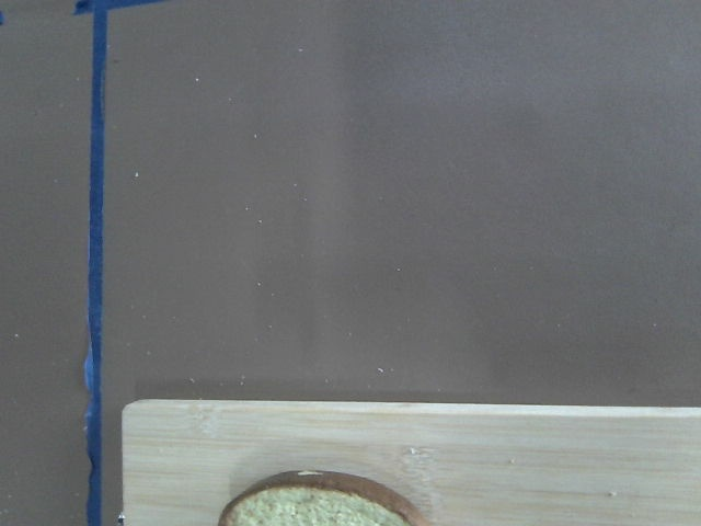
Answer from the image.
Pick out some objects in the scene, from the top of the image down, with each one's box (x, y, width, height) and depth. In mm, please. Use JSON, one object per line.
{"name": "blue tape", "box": [84, 0, 23, 526], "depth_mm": 306}
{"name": "wooden cutting board", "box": [123, 400, 578, 126], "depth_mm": 245}
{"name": "bread slice", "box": [218, 471, 211, 55], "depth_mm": 241}

